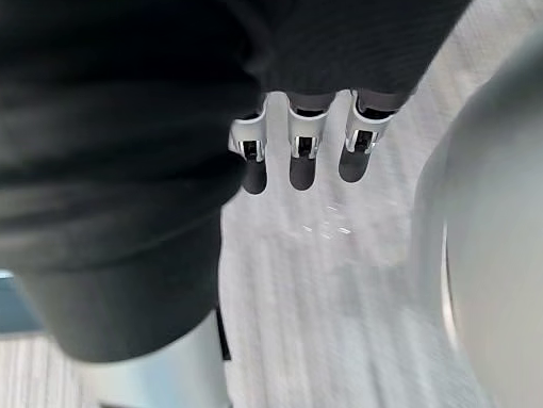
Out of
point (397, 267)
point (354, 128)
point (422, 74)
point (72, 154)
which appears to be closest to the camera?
point (72, 154)

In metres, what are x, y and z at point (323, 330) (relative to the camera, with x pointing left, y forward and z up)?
(-0.098, 0.602, -0.239)

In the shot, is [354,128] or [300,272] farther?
[300,272]

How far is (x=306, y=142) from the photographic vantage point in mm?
155

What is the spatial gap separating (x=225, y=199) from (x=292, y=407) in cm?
67.0

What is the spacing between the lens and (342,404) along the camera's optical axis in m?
0.555

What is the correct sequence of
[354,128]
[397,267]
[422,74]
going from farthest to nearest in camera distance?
[397,267]
[354,128]
[422,74]

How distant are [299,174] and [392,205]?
44.0cm

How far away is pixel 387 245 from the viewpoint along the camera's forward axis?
0.562 metres

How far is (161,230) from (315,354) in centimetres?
62.1

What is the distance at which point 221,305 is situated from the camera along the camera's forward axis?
2.460 ft

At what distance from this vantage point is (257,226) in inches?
29.03

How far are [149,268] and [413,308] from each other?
0.551 meters

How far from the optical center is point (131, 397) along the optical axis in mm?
60

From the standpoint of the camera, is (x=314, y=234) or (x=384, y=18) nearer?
(x=384, y=18)

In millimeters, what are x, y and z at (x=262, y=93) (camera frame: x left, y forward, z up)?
(2, 71, 25)

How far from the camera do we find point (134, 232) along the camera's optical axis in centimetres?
5.2

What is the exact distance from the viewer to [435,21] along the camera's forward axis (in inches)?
2.45

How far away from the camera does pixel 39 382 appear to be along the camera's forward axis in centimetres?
111.3

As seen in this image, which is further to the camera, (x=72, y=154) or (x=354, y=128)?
(x=354, y=128)

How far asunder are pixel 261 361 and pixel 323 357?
0.468 feet

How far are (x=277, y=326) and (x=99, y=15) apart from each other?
2.225ft

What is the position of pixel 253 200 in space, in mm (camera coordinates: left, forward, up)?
(41, 756, 8)
